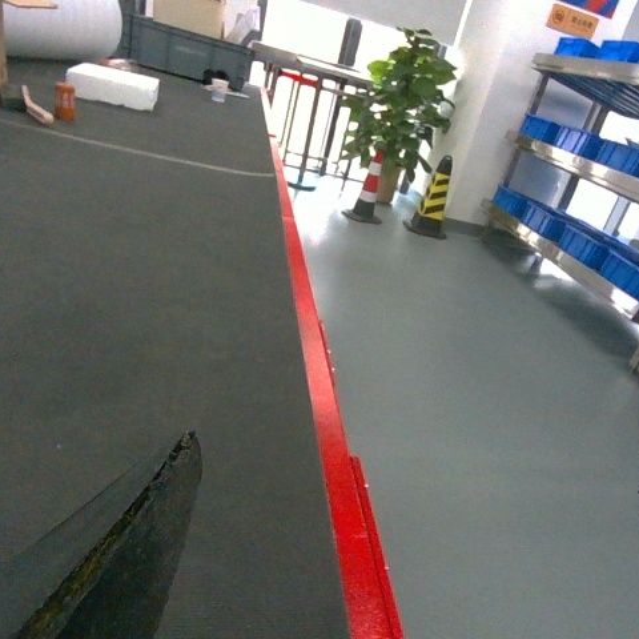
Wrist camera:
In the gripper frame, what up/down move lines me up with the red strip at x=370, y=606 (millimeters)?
275 mm down
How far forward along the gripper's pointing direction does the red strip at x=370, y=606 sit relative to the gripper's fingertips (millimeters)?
approx. 144 mm
